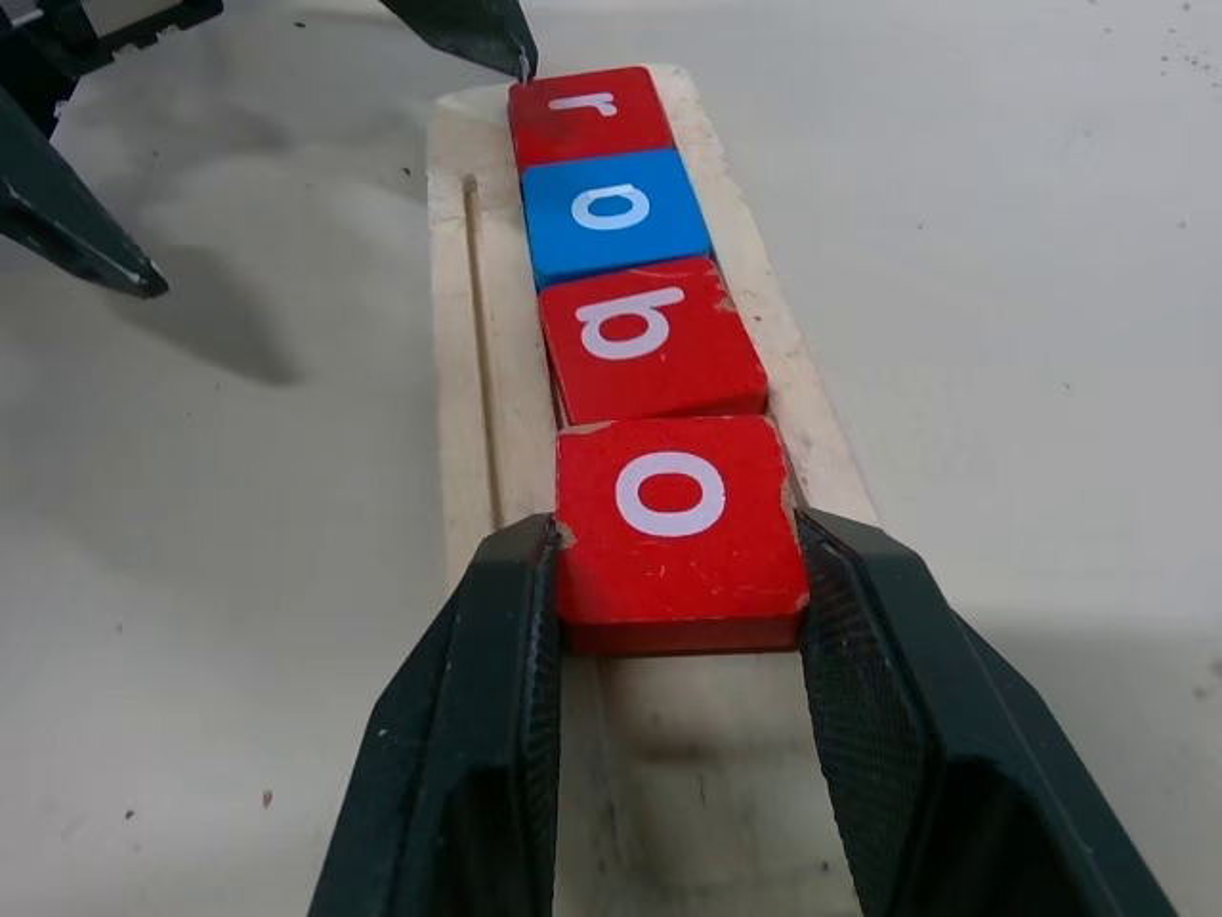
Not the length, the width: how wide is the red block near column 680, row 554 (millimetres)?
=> Roughly 29 mm.
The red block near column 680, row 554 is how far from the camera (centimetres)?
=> That's 9.1 cm.
